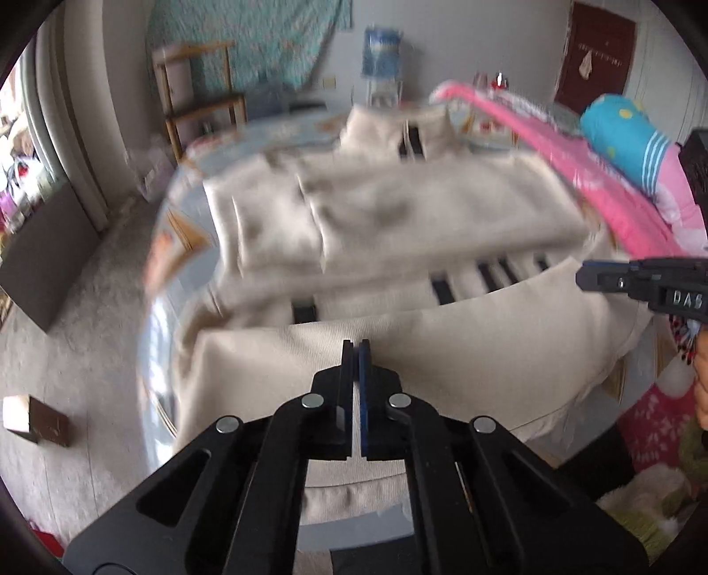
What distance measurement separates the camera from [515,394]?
0.417ft

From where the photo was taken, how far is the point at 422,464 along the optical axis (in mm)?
52

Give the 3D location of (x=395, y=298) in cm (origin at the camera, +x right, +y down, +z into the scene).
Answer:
(3.0, 1.2, 20.1)

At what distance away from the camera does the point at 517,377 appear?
0.132 meters

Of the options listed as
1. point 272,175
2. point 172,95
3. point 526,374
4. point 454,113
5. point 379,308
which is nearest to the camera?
point 526,374

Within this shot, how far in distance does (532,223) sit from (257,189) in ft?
0.978

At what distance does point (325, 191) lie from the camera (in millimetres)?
257

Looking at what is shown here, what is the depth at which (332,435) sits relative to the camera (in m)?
0.068

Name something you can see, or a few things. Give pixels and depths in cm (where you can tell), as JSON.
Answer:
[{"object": "pink blanket", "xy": [575, 177], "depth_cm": 38.5}, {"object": "blue pillow", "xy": [624, 137]}, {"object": "small box", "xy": [35, 420]}, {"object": "patterned table", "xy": [163, 247], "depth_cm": 25.0}, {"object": "wooden chair", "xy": [199, 101], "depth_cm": 94.7}, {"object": "large cream jacket", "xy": [398, 208], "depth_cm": 25.8}]

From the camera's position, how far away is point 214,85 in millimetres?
1259

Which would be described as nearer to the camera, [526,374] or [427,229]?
[526,374]

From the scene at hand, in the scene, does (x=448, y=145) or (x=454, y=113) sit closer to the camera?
(x=448, y=145)

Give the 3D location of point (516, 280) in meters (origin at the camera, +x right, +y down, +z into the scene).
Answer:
(0.148, -0.002, 0.219)

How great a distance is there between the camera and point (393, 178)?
29.4 centimetres

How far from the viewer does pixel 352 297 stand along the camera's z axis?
20.2 cm

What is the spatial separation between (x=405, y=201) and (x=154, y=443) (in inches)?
12.38

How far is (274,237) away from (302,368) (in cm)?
12.1

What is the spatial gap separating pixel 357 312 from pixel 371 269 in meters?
0.035
